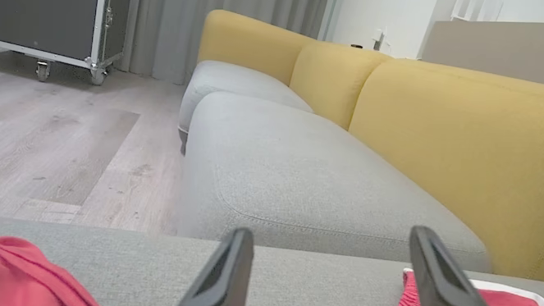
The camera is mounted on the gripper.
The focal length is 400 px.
Measured from the camera, pixel (28, 147) is 149 cm away.
In this photo, of pixel (66, 85) and pixel (264, 14), the more distant one is pixel (264, 14).
The estimated depth of pixel (343, 17) from the camera is 311 cm.
